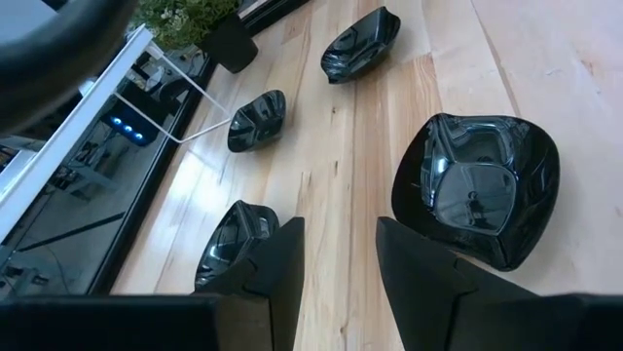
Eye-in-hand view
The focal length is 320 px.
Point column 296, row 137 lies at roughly 33.1 cm from the camera.
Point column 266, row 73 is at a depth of 46.7 cm.
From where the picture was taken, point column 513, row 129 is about 17.6 cm away.
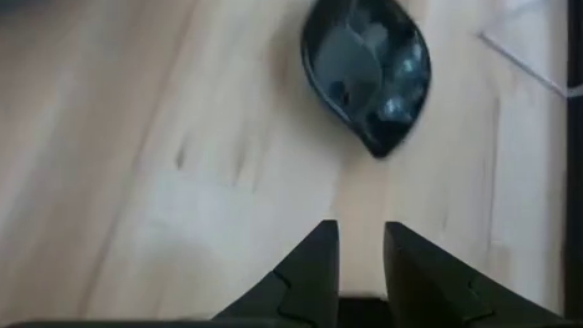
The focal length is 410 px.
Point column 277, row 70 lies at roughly 21.7 cm from the camera.
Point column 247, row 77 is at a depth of 20.8 cm.
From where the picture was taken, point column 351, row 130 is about 21.5 cm away.
